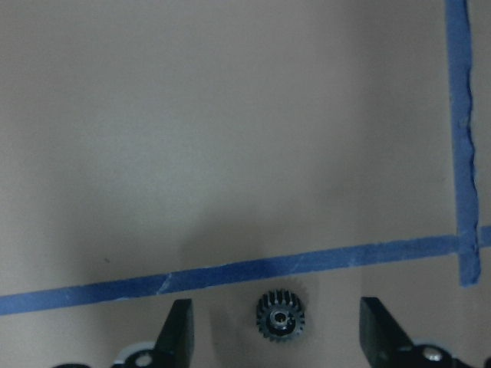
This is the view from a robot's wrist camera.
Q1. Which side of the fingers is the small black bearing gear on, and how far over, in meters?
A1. 0.003 m right.

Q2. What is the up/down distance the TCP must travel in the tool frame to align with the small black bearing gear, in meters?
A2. 0.006 m down.

